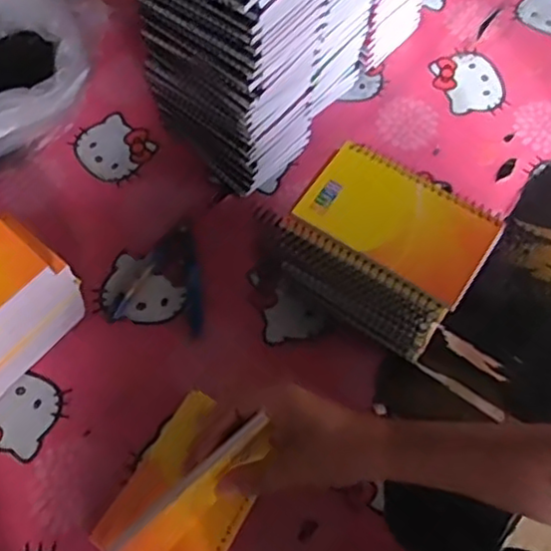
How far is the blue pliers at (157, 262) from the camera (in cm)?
61.3
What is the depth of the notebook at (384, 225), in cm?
48.5
